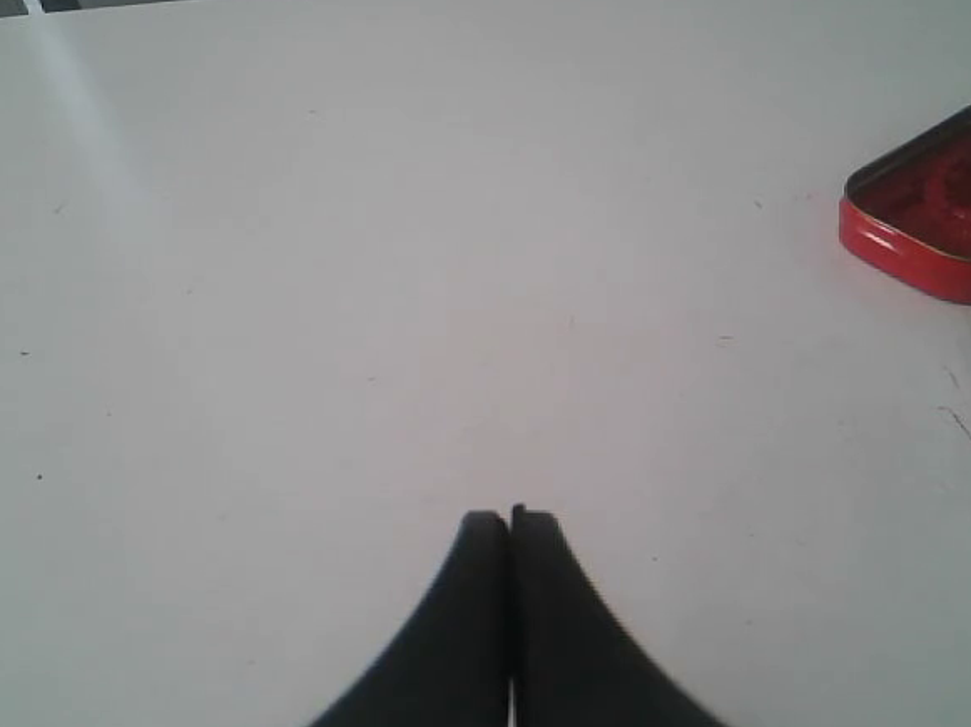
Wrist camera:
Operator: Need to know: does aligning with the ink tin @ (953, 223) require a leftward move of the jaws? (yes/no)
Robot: No
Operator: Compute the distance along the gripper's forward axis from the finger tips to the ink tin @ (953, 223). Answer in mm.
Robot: Something like 250 mm.
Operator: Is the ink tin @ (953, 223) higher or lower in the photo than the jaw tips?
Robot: The ink tin @ (953, 223) is higher in the photo.
